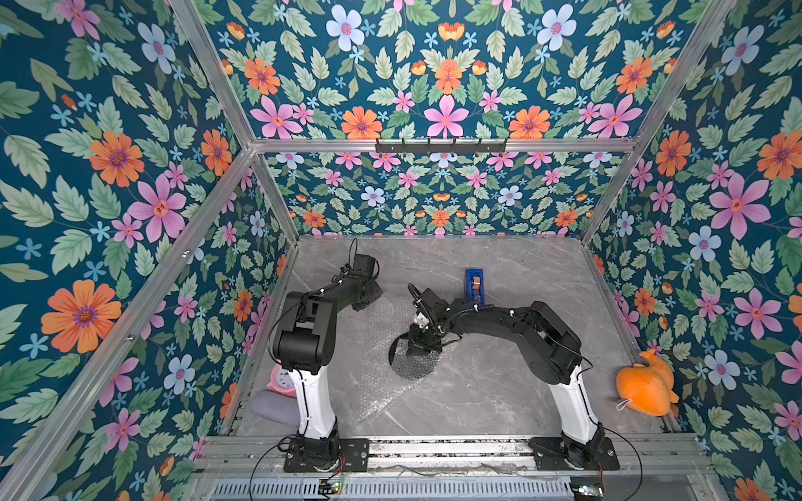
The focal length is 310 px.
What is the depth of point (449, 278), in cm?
110.7
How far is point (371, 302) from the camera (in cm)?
94.8
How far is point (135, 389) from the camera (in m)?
0.60
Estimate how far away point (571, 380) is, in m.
0.57
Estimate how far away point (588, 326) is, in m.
0.98
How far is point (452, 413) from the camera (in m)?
0.82
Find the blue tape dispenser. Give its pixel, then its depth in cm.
(474, 277), 101.6 cm
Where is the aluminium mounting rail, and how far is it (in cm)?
(434, 454), 76.2 cm
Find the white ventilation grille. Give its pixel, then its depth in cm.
(266, 487), 71.4 cm
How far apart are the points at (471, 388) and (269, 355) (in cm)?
61.1
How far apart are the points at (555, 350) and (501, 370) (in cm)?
37.2
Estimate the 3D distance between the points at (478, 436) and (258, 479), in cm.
53.7
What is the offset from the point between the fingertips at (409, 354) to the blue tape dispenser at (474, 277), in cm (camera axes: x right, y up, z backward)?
21.3, 22.5, -9.8
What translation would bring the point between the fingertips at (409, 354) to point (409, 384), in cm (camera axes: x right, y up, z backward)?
0.6, -6.0, 7.8
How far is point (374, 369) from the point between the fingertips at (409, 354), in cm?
11.0
